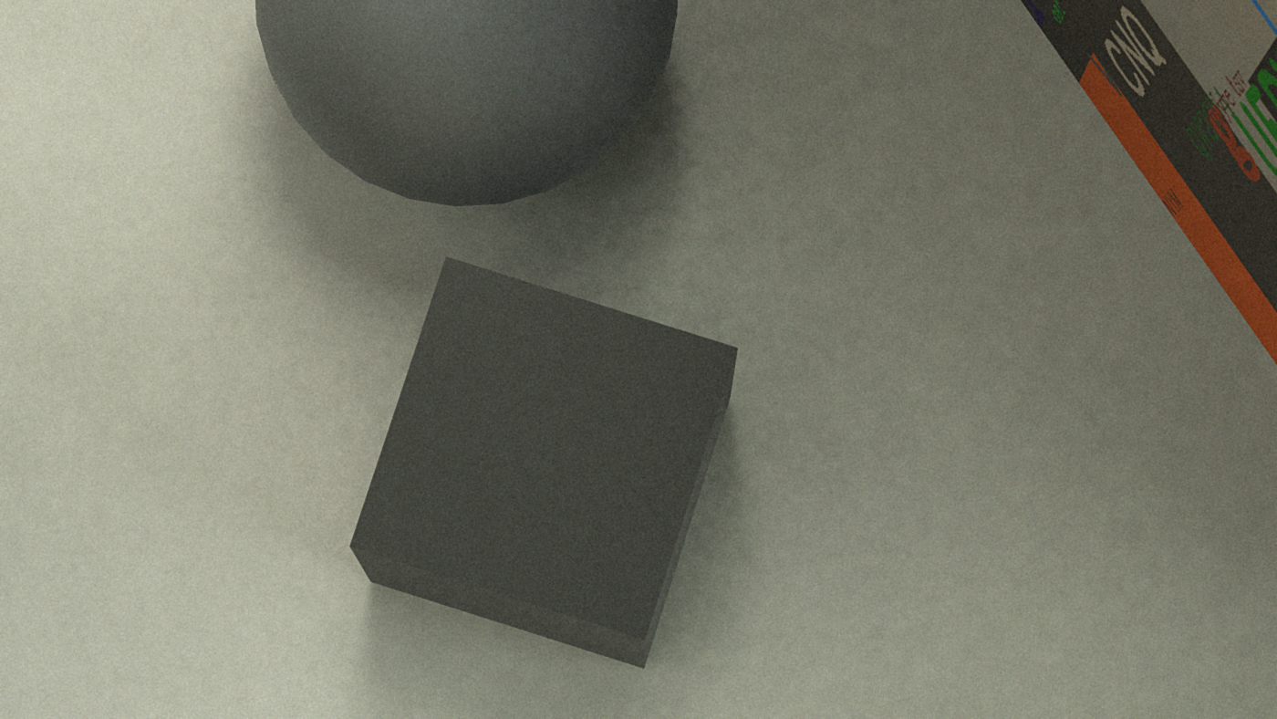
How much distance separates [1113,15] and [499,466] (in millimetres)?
100

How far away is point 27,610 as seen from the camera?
52.3 cm

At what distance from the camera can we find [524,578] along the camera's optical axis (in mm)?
484

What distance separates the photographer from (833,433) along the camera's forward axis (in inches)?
20.75

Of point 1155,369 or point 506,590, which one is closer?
point 506,590

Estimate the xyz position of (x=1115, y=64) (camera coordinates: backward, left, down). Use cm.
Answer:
(-51.1, -6.4, -4.0)

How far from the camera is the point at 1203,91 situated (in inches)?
18.93

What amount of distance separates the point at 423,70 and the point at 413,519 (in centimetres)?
5.7

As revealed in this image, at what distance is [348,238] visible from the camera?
53.2 cm

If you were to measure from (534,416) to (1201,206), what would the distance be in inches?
3.86

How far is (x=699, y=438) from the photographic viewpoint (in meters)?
0.487

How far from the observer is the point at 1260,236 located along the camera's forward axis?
19.56 inches

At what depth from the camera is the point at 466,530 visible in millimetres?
485

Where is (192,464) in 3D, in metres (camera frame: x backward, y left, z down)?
(-0.526, 0.062, 0.015)

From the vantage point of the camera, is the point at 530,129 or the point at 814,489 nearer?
the point at 530,129

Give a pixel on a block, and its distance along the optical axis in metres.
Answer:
(544,462), 0.486 metres

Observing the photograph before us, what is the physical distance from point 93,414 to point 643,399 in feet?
0.283

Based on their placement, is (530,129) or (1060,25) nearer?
(530,129)
